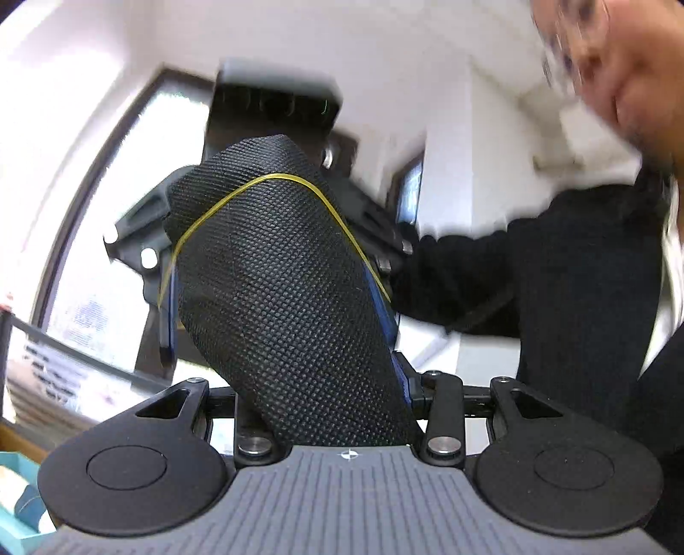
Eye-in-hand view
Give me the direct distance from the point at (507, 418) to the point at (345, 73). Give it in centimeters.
Roughly 262.7 centimetres.
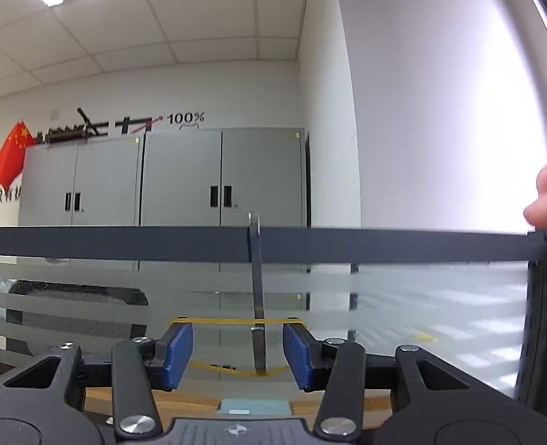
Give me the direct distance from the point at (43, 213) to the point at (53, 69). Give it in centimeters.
Roughly 139.9 centimetres.
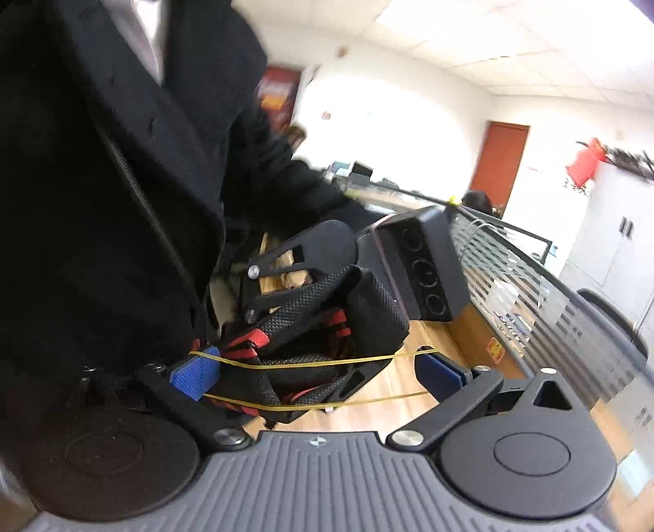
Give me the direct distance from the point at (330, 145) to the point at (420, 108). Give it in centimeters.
Roughly 148.1 centimetres.
